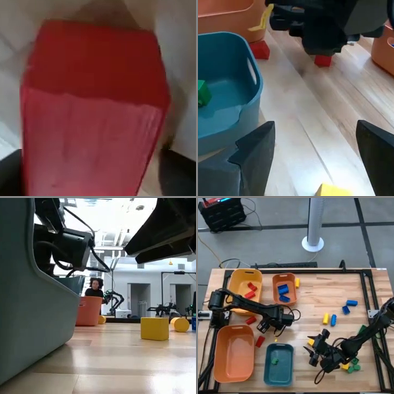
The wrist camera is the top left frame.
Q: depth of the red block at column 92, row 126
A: 7.2 cm.
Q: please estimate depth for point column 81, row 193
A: 8.7 cm.
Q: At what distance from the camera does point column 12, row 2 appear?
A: 7.8 cm.
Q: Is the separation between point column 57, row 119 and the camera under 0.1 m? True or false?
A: True.
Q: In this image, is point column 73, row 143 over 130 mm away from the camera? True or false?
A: False.
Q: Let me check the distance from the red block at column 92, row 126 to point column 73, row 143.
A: 0.7 cm.
